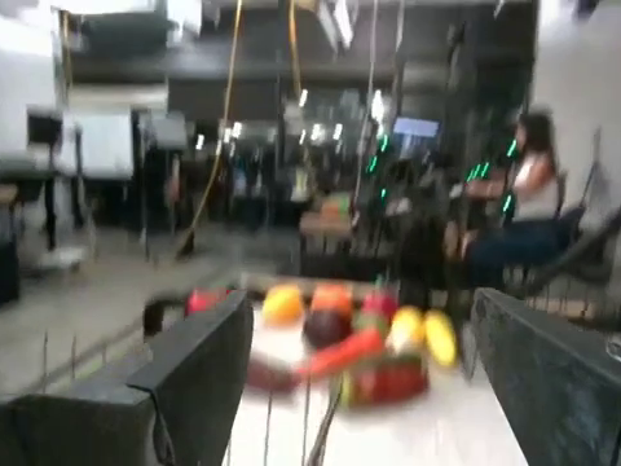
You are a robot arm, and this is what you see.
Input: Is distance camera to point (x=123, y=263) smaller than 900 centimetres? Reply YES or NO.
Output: YES
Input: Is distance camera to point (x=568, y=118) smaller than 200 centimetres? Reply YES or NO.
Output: NO
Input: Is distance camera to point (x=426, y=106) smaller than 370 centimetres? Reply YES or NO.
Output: NO
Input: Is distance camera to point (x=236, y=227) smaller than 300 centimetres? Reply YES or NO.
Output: NO
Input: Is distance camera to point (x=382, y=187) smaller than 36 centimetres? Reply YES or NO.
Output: NO
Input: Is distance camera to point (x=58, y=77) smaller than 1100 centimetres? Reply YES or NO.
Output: YES
